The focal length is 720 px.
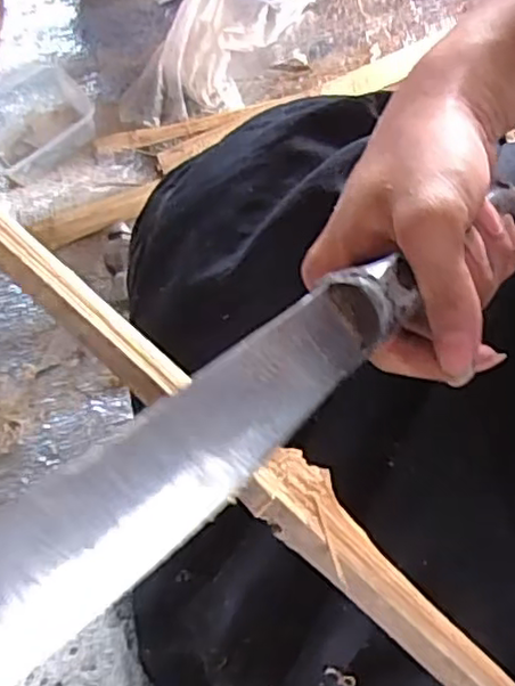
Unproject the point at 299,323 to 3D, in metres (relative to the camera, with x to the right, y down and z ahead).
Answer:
(0.016, -0.008, 0.257)

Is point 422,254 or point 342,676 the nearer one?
point 422,254

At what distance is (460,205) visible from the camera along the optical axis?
249 mm

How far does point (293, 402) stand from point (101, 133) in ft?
1.638

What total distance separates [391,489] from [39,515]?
0.657 ft

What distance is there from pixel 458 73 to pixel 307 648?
282 millimetres

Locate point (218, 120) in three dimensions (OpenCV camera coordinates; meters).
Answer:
(-0.033, -0.209, 0.658)

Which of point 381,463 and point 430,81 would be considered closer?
point 430,81

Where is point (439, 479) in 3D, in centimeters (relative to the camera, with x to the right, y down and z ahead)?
(9.3, 6.7, 36.0)

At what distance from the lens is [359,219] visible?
27.4cm

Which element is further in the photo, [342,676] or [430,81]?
[342,676]

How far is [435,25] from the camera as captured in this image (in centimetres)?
67.5

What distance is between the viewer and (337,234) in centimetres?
28.2

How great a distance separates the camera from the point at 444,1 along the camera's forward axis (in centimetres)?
68.6

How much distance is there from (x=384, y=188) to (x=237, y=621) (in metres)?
0.252

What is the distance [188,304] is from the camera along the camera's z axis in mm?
393

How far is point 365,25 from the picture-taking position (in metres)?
0.694

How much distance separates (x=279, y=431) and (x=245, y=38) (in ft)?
1.681

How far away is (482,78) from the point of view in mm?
279

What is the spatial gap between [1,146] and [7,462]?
0.301 meters

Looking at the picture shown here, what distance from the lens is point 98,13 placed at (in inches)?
29.21
